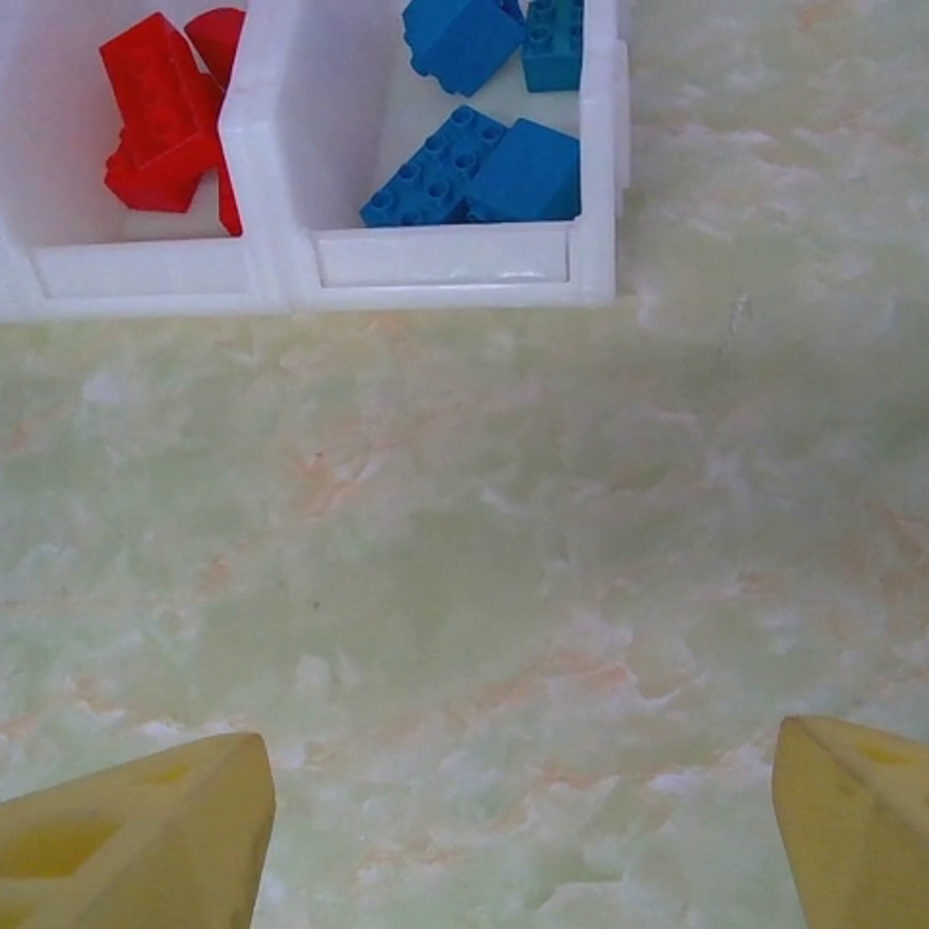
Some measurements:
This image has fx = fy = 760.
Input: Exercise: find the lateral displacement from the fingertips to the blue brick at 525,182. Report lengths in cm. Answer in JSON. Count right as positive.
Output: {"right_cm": 0.5}
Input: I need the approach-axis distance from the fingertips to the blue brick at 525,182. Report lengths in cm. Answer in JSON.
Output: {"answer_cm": 22.1}
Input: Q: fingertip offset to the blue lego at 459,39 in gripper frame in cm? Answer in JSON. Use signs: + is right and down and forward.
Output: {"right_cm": -2.1, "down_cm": -10.2, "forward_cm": 27.9}
